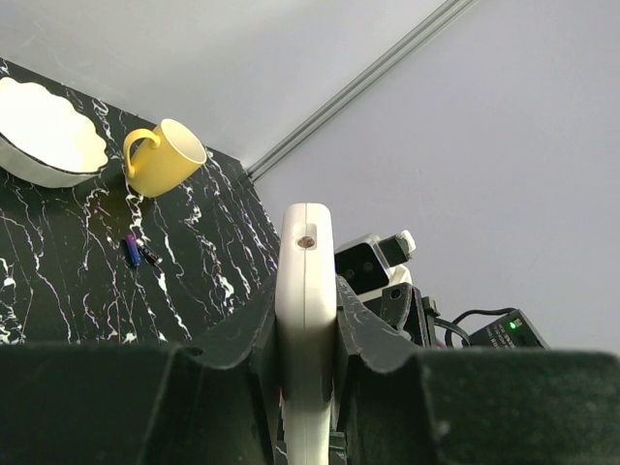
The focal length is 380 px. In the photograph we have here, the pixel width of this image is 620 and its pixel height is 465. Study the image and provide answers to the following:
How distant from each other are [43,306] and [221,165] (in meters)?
0.547

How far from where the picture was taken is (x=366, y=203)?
0.864 meters

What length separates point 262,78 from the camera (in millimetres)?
752

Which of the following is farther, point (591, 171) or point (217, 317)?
point (591, 171)

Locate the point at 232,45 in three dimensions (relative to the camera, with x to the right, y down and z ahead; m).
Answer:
(-0.136, -0.332, 0.652)

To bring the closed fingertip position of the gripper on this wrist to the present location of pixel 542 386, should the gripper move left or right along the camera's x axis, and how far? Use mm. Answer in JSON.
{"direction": "right", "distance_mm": 22}

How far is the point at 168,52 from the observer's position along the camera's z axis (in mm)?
608

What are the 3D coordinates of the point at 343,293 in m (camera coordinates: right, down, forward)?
(0.010, 0.018, 0.123)

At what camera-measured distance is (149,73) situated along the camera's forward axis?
24.51 inches

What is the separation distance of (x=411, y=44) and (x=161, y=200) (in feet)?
2.111

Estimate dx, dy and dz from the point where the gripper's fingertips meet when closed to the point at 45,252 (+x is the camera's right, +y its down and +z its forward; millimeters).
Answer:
(-275, -2, 239)

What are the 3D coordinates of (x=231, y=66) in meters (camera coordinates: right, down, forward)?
(-0.148, -0.313, 0.692)

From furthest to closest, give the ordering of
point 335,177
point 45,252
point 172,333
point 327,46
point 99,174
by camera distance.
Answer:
point 335,177
point 327,46
point 99,174
point 172,333
point 45,252

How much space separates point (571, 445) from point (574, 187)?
811mm

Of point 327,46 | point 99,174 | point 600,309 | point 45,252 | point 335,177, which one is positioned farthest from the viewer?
point 335,177

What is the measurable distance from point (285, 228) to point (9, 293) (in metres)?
0.345

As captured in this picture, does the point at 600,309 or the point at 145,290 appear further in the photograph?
the point at 600,309

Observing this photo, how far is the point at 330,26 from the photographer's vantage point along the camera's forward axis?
0.721 m

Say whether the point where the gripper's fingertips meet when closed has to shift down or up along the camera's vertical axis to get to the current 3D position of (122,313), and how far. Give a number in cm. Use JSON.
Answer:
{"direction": "down", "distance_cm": 6.7}

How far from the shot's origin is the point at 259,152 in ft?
3.161

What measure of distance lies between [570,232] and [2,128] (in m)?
0.861

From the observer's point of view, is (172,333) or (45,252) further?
(172,333)

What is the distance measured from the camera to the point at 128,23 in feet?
1.769

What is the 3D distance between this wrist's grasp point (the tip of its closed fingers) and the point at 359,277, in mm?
169

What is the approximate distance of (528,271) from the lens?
0.708 metres

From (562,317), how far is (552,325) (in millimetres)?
23

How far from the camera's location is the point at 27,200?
0.406 m
